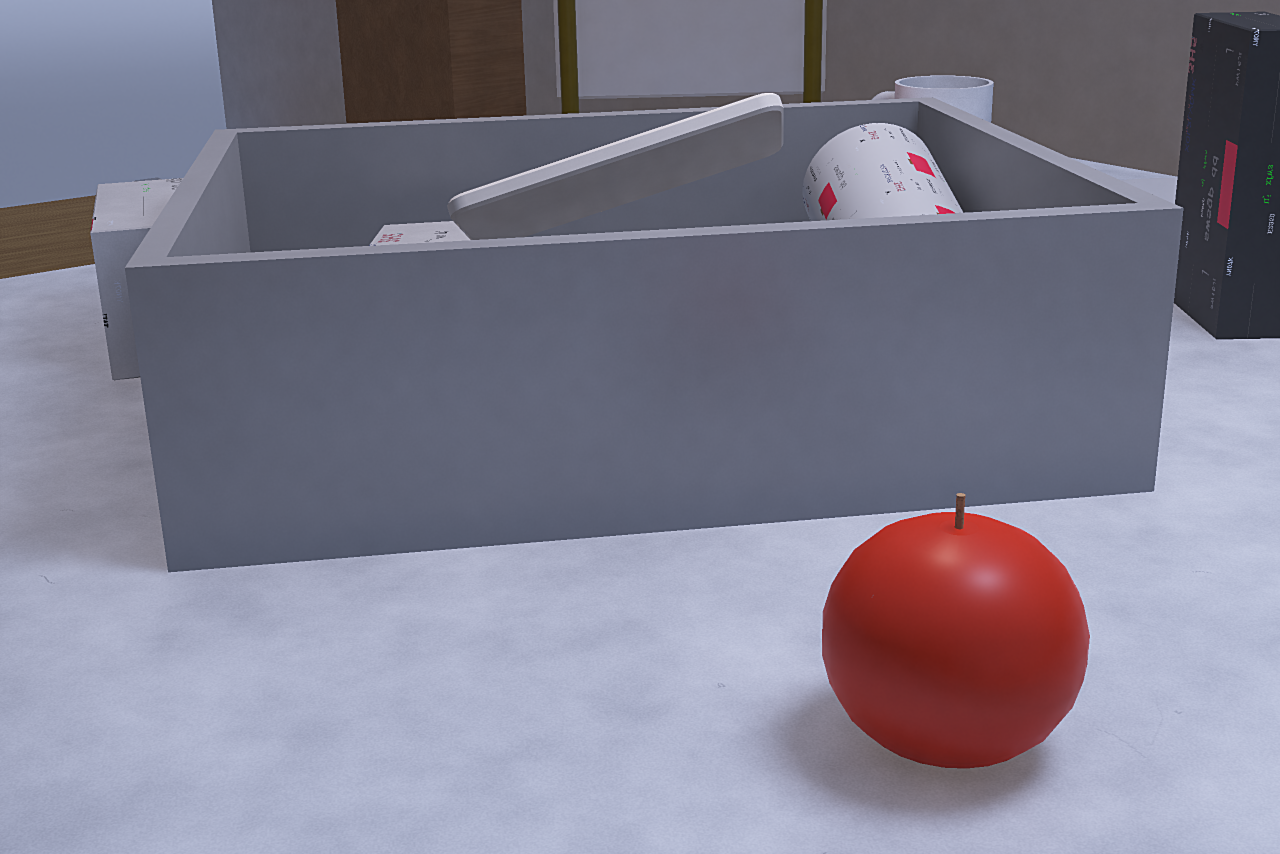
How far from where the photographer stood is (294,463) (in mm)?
582

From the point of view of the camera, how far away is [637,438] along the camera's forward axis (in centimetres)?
59.9

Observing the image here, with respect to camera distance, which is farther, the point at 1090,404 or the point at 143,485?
the point at 143,485

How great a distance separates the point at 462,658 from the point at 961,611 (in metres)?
0.182

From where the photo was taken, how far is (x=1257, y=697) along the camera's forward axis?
486 millimetres

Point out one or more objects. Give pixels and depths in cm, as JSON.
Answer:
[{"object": "phone", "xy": [623, 171], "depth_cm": 66.2}]

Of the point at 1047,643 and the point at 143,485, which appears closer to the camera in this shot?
the point at 1047,643

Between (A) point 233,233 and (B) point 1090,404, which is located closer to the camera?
(B) point 1090,404

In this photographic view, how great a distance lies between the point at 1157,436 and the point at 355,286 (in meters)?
0.330

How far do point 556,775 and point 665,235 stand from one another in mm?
216

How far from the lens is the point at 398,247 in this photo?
56.7 centimetres

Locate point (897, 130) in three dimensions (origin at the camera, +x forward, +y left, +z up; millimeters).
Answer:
(800, -134, 154)

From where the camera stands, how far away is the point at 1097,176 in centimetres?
66.0

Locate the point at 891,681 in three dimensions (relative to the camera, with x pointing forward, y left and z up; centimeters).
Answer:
(42.4, -6.9, -7.0)

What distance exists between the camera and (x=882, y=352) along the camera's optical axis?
60.2 centimetres

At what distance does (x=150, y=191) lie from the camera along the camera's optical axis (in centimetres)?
87.2

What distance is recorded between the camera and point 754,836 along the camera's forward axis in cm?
42.3

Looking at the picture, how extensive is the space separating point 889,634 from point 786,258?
0.658 ft
